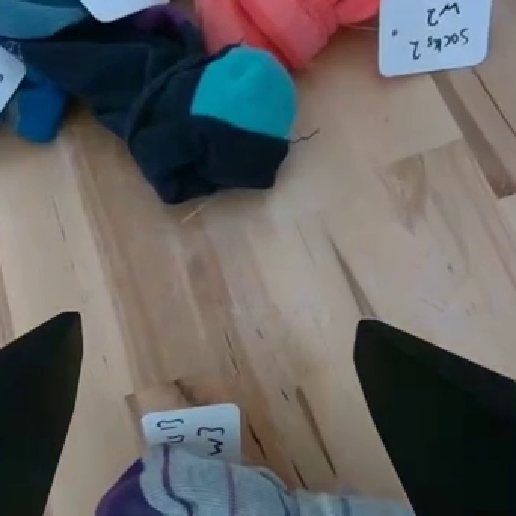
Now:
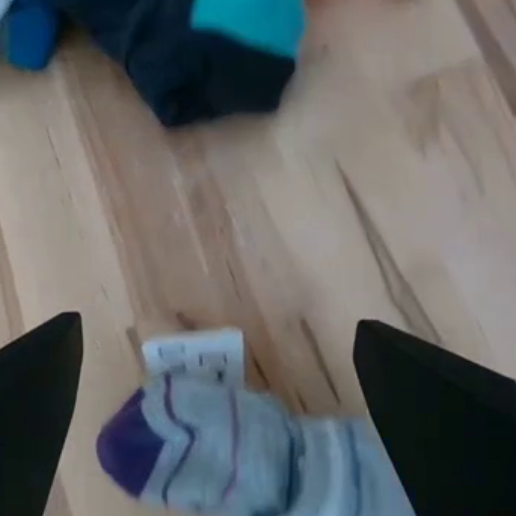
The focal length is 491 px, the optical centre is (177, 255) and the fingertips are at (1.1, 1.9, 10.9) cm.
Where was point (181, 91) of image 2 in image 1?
[182, 170]
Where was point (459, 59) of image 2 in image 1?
[443, 141]
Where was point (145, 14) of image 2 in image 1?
[148, 102]
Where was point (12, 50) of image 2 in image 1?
[21, 124]
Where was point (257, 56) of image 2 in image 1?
[253, 139]
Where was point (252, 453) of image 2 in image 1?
out of view
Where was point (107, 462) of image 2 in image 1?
out of view
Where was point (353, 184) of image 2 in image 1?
[345, 256]
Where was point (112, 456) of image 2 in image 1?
out of view
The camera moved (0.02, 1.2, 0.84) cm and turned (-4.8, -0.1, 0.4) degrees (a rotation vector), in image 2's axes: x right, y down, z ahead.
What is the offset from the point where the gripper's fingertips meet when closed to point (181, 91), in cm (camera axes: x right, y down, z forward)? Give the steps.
Match in image 1: (182, 170)
Lens distortion: small
Without the rotation = (182, 170) rotated by (4.8, 0.1, -0.4) degrees = (182, 127)
Shift in y = 127 - 91 = 36 px
Pixels from centre = 127 - 255 = -128 px
Depth = (focal length * move down - pixels from centre * move ahead) / shift = (491 * 1.2 - (-128) * 0.84) / 36 = (589.2 - (-107.52)) / 36 = 696.72 / 36 = 19.4 cm
Right of the camera = (x - centre x) * depth / focal length = (181 - 177) * 19.4 / 491 = 0.2 cm
Down from the camera = (y - centre y) * depth / focal length = (91 - 255) * 19.4 / 491 = -6.5 cm
From the fingertips = (right, down, depth) - fingertips = (0.2, -6.5, 19.4) - (1.1, 1.9, 10.9) = (-0.9, -8.4, 8.5) cm
Between the fingers? no
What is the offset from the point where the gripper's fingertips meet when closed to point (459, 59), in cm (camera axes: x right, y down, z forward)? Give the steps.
Match in image 1: (443, 141)
Lens distortion: small
Without the rotation = (443, 141) rotated by (4.8, 0.1, -0.4) degrees = (449, 95)
Shift in y = 95 - 59 = 36 px
Pixels from centre = 95 - 255 = -160 px
Depth = (focal length * move down - pixels from centre * move ahead) / shift = (491 * 1.2 - (-160) * 0.84) / 36 = (589.2 - (-134.4)) / 36 = 723.6 / 36 = 20.1 cm
Right of the camera: about 11.7 cm
Down from the camera: about -8.1 cm
From the fingertips = (right, down, depth) - fingertips = (11.7, -8.1, 20.1) - (1.1, 1.9, 10.9) = (10.6, -10.0, 9.2) cm
Between the fingers? no
